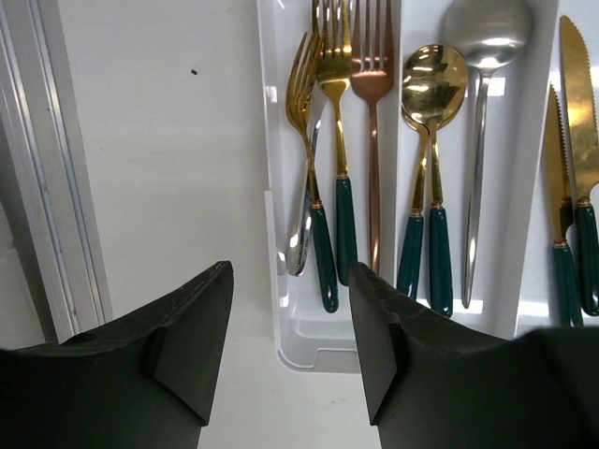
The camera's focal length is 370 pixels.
Which object lies further away from the lens, the point at (x=437, y=133) or the metal rail near (x=56, y=187)? Return JSON.
=> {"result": "metal rail near (x=56, y=187)"}
Please determine whether the point at (x=549, y=398) is closer to the camera than the point at (x=12, y=115). Return JSON.
=> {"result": true}
Next, the distance between the point at (x=12, y=115) and the metal rail near (x=56, y=187). [millimeters] Return JSON.
=> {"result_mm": 67}
how far past the point at (x=117, y=355) is the point at (x=253, y=307), depth-wise
[millimeters] Return JSON.
=> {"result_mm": 243}
What distance separates the point at (x=434, y=168) from the point at (x=398, y=281) in millimeters? Return JSON.
=> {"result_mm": 84}
